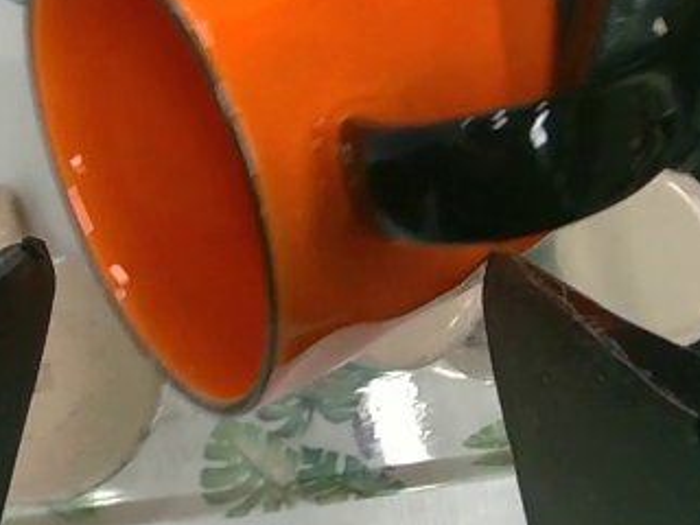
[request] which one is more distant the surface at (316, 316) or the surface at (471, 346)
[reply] The surface at (471, 346).
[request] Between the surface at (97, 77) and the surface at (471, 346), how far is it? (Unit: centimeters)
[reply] Roughly 29.2 centimetres.
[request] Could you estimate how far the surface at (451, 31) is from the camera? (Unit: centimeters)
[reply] Roughly 12.0 centimetres.
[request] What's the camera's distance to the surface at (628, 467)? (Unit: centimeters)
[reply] Roughly 8.6 centimetres.
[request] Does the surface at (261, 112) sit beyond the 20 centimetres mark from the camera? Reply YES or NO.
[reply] NO.
